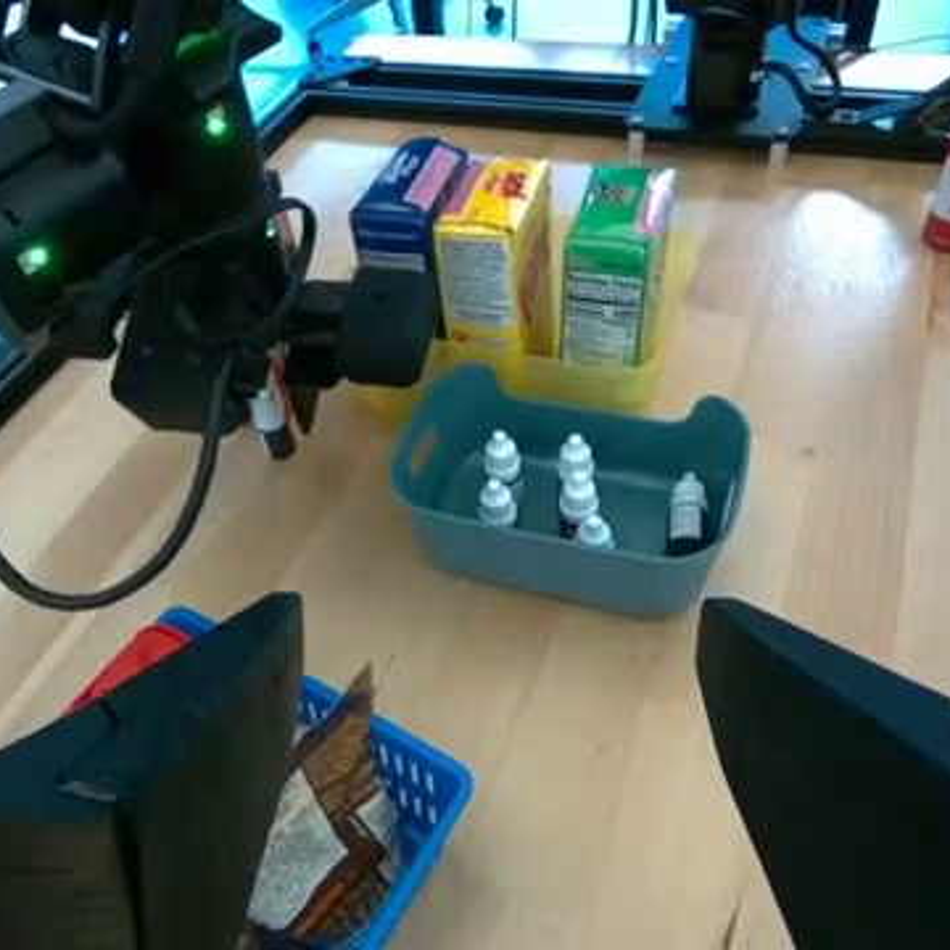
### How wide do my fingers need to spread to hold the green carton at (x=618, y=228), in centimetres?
Around 4.3cm across.

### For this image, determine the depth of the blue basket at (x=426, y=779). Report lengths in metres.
Its depth is about 0.307m.

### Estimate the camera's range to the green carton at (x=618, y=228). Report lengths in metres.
I'd say 0.389m.

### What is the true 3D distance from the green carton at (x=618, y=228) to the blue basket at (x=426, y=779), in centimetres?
Looks like 25.4cm.

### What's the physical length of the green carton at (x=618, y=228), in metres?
About 0.096m.

